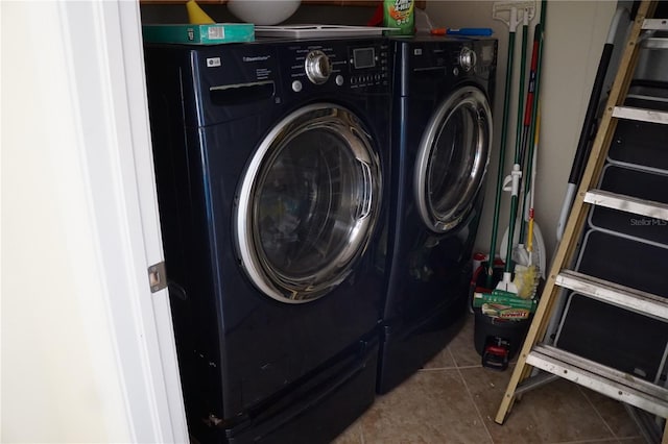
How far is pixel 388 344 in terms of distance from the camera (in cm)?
174

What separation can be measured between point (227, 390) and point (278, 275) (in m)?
0.31

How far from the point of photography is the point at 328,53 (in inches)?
47.8

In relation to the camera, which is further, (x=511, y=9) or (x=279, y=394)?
(x=511, y=9)

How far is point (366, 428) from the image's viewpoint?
5.60 ft

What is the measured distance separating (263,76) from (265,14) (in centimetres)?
58

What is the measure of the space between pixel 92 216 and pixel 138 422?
0.41m

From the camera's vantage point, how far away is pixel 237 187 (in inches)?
43.1

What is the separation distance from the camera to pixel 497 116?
2172 mm

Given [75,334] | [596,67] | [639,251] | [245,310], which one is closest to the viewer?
[75,334]

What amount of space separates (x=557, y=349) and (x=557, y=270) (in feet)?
0.93

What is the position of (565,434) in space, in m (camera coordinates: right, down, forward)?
(0.75, 0.69, 1.69)

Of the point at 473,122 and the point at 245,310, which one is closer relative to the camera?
the point at 245,310

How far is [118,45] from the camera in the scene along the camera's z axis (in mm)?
708

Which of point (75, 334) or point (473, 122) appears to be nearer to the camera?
point (75, 334)

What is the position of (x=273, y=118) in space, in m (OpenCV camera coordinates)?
(-0.13, -0.22, 1.11)

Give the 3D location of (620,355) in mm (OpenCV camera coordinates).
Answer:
(920, 431, 1677)

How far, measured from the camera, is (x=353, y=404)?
1.67 meters

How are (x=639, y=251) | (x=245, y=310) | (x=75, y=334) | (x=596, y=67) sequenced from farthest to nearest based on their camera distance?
(x=596, y=67), (x=639, y=251), (x=245, y=310), (x=75, y=334)

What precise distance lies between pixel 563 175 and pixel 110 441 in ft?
6.10

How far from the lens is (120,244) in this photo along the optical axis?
0.80 metres

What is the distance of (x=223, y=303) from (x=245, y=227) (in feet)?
0.61

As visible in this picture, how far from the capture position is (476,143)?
1860 millimetres
